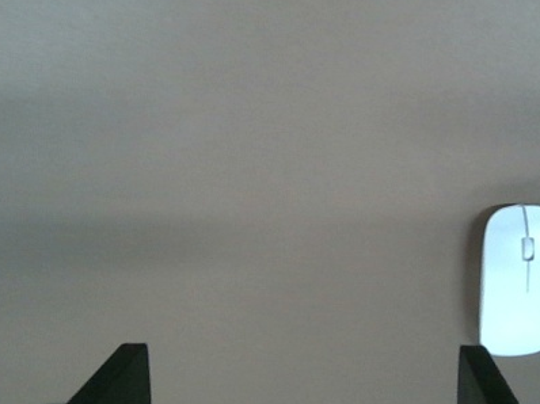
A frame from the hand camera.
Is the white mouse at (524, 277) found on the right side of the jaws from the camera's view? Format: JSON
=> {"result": true}
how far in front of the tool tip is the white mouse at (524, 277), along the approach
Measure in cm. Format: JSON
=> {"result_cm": 18.6}
